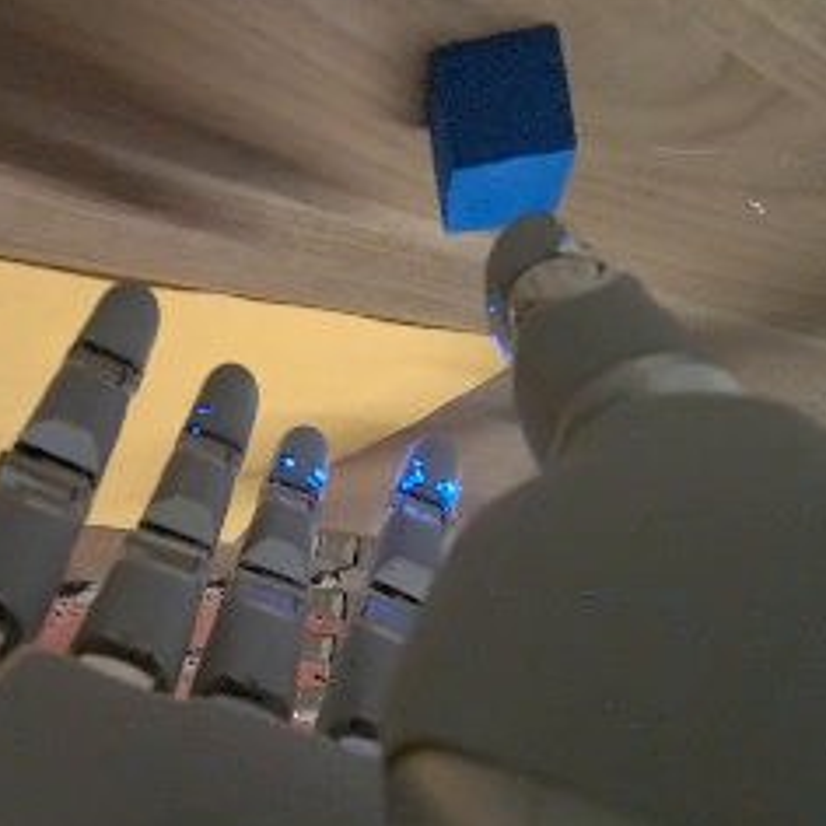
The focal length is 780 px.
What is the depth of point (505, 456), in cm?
50.7
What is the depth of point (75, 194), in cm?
19.0
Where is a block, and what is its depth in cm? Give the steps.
Location: (498, 99)
Endpoints: (430, 141), (572, 119)
Size in pixels = sqrt((572 - 430)**2 + (141 - 119)**2) = 144 px
Physical size ~ 2.8 cm
Distance = focal length * physical size / size in pixels = 780 * 2.8 / 144 = 15.2 cm
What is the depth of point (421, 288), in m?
0.264
